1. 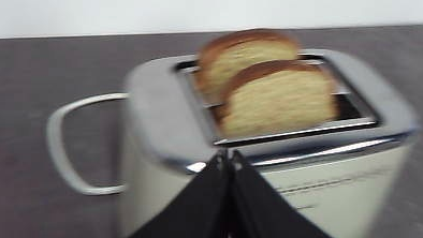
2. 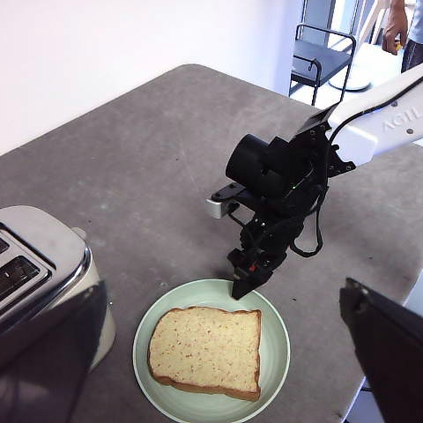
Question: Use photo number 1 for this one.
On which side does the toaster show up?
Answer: right

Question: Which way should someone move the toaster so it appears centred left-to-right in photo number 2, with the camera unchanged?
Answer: right

